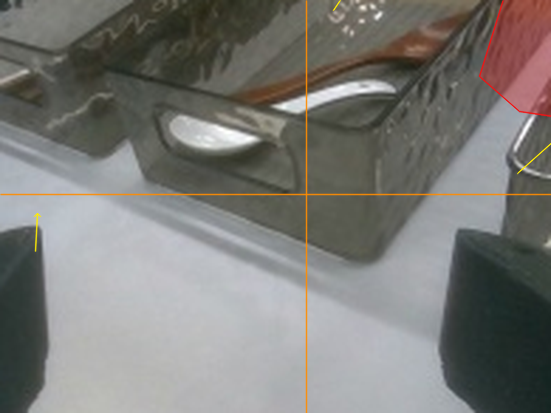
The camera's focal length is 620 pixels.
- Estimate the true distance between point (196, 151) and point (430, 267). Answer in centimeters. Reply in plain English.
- I get 13.4 cm.
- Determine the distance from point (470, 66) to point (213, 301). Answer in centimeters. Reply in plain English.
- Roughly 16.3 cm in a straight line.
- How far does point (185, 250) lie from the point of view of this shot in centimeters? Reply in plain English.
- It's about 30.8 cm away.
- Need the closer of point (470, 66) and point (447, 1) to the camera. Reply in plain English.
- It looks like point (470, 66) is nearer.
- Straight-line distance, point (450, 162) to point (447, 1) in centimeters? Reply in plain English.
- Approximately 17.8 cm.
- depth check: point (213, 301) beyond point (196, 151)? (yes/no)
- No.
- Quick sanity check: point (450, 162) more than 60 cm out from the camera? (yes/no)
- No.
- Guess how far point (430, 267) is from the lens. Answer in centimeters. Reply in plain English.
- It's about 28.2 cm away.
